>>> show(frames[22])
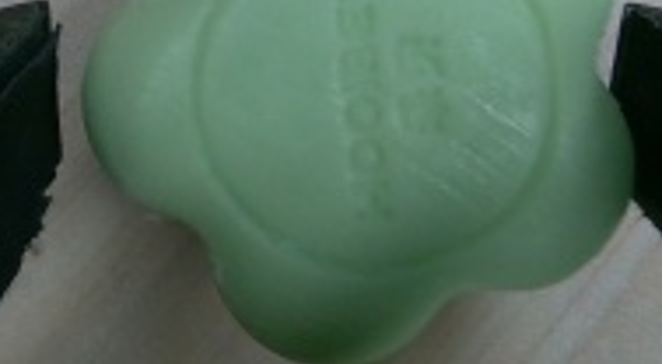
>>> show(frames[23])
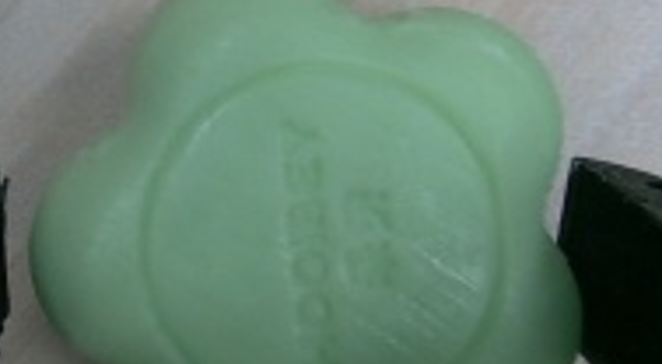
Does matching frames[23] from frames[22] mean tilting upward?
Yes.
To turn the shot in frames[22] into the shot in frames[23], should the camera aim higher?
Yes.
